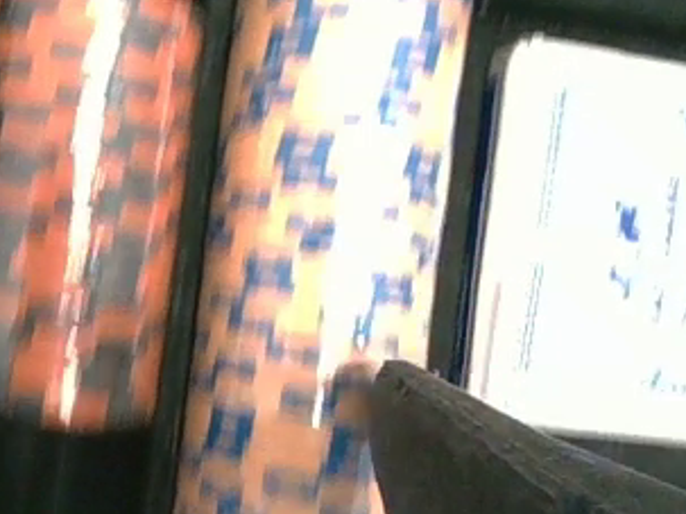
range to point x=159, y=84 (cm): 15
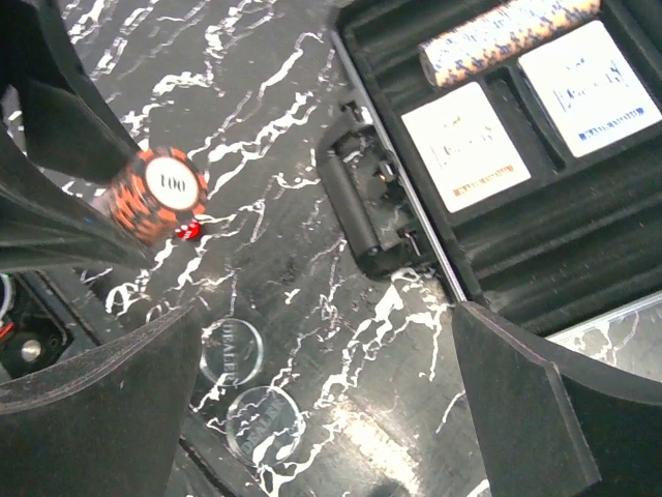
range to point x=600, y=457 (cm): 7
